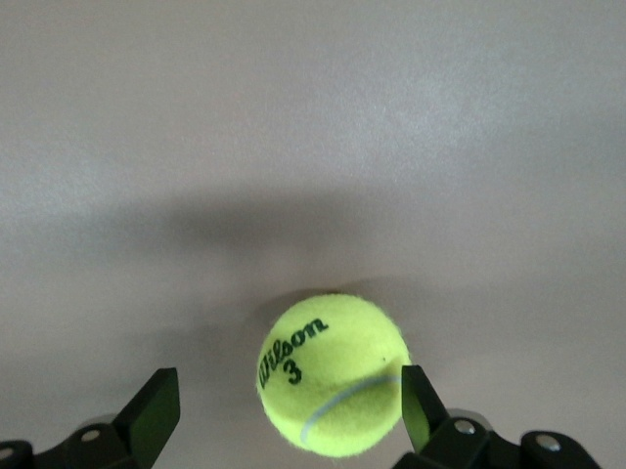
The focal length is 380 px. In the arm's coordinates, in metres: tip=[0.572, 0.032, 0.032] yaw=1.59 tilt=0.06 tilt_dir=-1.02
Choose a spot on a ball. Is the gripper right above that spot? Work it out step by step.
Ball: at (333, 374)
Where the gripper would land: (290, 373)
Gap right in the picture ≈ 0.018 m
Gap up in the picture ≈ 0.008 m
Picture right, in the arm's axes = (cos(yaw), sin(yaw)) = (cos(1.59), sin(1.59)) = (-0.019, 1.000)
Picture up, in the arm's axes = (-sin(yaw), cos(yaw)) = (-1.000, -0.019)
Move = gap right × picture right + gap up × picture up = 0.018 × (-0.019, 1.000) + 0.008 × (-1.000, -0.019) = (-0.008, 0.018) m
Target = tip + move = (0.572, 0.032) + (-0.008, 0.018) = (0.564, 0.050) m
Distance to move = √((-0.008)² + 0.018²) = 0.01970 m
Lined up (within 0.02 m)? 0.01970 < 0.02, so yes
